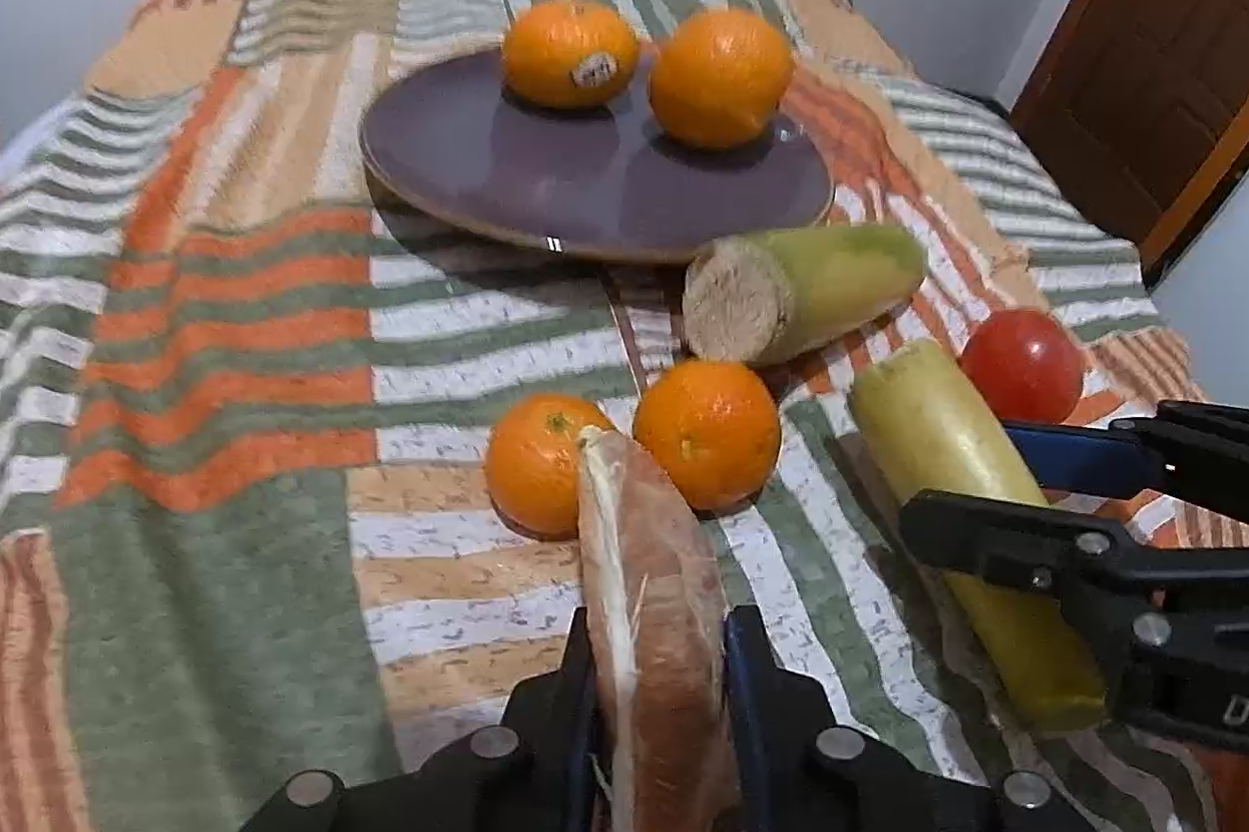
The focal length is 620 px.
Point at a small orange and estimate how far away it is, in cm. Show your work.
Position in the image: (711, 423)
Edges: (667, 372), (761, 487)
Span in the image = √((761 − 667)² + (487 − 372)²) = 149 px
Actual span ≈ 3.6 cm
Distance from the camera = focal length × actual span / span in the image = 620 × 3.6 / 149 = 15.0 cm
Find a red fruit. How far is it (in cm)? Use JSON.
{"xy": [1022, 364], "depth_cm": 18.5}
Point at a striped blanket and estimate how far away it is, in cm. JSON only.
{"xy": [187, 544], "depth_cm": 11.9}
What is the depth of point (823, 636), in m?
0.14
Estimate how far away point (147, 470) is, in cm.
12.4
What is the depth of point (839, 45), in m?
0.39
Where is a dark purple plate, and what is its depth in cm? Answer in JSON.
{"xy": [594, 182], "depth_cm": 21.7}
